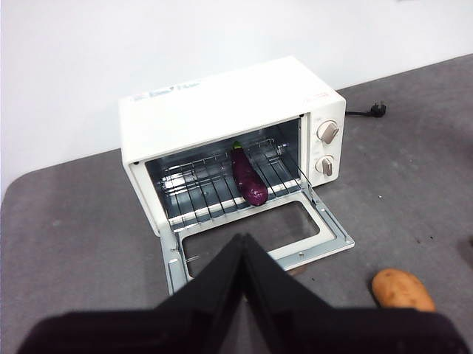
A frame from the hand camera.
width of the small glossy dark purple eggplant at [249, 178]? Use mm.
Looks like 39 millimetres.
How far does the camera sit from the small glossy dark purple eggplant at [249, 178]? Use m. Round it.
It's about 0.55 metres away.
